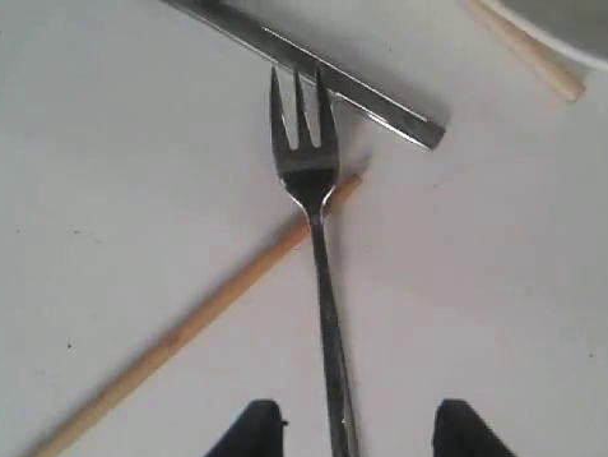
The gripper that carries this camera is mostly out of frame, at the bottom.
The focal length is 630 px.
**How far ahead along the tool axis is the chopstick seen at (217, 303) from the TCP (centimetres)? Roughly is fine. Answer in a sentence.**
The fingertips would draw level with the chopstick seen at (217, 303) after a forward move of 11 centimetres.

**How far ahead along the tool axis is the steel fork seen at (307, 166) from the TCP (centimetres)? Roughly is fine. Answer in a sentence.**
The fingertips would draw level with the steel fork seen at (307, 166) after a forward move of 12 centimetres.

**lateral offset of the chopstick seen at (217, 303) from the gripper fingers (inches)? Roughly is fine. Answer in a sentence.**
The lateral offset of the chopstick seen at (217, 303) from the gripper fingertips is 2 inches to the left.

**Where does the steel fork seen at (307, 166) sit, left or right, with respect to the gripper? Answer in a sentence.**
Horizontally, the steel fork seen at (307, 166) is offset from the gripper to the left.

